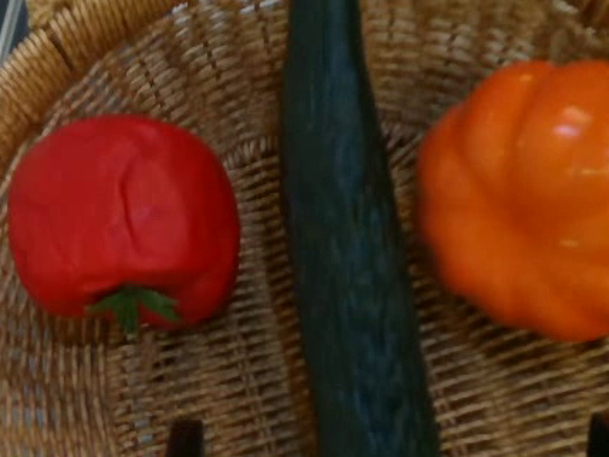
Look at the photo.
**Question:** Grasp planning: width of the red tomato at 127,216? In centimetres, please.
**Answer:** 7.5 cm

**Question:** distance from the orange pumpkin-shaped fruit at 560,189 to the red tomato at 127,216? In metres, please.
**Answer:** 0.125 m

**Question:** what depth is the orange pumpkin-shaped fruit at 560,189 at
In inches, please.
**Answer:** 8.9 in

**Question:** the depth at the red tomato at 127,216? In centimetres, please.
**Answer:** 26.5 cm

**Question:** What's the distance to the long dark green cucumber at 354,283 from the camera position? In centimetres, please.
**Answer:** 24.9 cm

